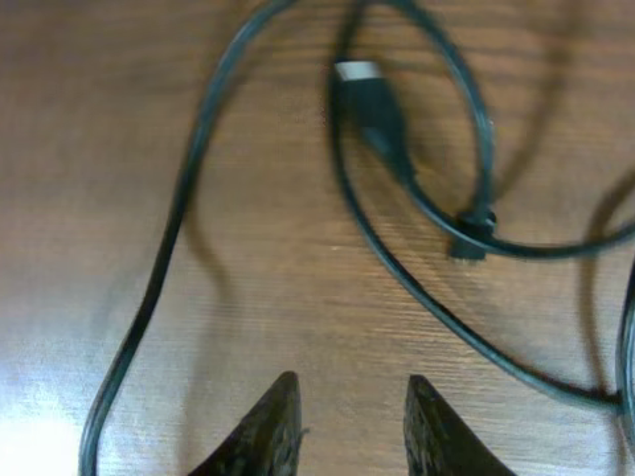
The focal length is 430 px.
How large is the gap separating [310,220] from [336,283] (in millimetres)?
29

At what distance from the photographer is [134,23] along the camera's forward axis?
0.195 metres

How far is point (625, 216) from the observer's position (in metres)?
0.163

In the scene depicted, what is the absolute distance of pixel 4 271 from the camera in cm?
20.8

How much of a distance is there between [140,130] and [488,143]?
15.0 cm

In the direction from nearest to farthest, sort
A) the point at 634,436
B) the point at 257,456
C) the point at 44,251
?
the point at 257,456
the point at 634,436
the point at 44,251

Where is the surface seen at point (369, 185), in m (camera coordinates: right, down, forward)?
(0.022, -0.022, 0.179)

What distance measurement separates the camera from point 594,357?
0.545ft

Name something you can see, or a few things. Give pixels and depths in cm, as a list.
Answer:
- small black plug [467, 251]: 17.2 cm
- silver-tipped plug [361, 77]: 17.5 cm

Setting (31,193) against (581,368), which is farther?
(31,193)

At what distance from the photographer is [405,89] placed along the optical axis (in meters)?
0.176

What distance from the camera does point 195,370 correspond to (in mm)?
194

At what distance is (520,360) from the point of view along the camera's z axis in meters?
0.171

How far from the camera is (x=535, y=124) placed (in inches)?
6.61

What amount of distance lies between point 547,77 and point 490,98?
24 millimetres

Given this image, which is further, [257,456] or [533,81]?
[533,81]

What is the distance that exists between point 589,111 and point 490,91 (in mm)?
41

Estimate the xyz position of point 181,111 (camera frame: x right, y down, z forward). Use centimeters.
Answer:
(-5.9, -5.5, 19.2)
